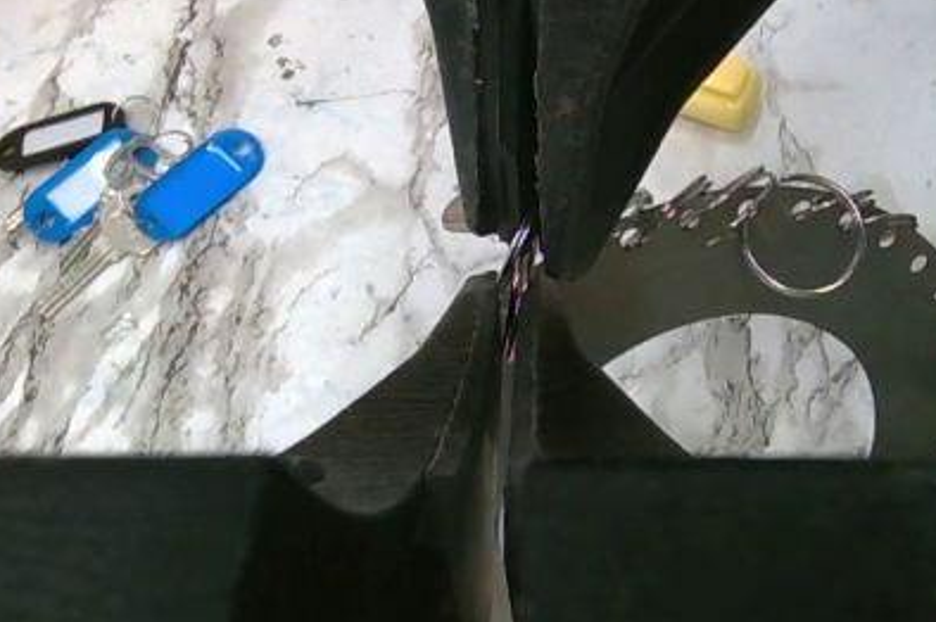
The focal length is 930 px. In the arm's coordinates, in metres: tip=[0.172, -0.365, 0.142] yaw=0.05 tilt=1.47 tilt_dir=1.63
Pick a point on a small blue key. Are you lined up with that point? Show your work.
Small blue key: pixel (224, 164)
Where the gripper would land, going straight down: (514, 300)
Error right in the picture ~ -0.119 m
Error up in the picture ~ 0.116 m
Picture right, in the arm's axes = (cos(yaw), sin(yaw)) = (cos(0.05), sin(0.05)) = (0.999, 0.050)
Picture up, in the arm's axes = (-sin(yaw), cos(yaw)) = (-0.050, 0.999)
Move = error right * picture right + error up * picture up = -0.119 * (0.999, 0.050) + 0.116 * (-0.050, 0.999) = (-0.125, 0.110) m
Target = tip + move = (0.172, -0.365) + (-0.125, 0.110) = (0.047, -0.255) m
Length of the move = sqrt((-0.125)**2 + 0.110**2) = 0.167 m
Lined up (within 0.02 m)? 0.167 >= 0.02, so no
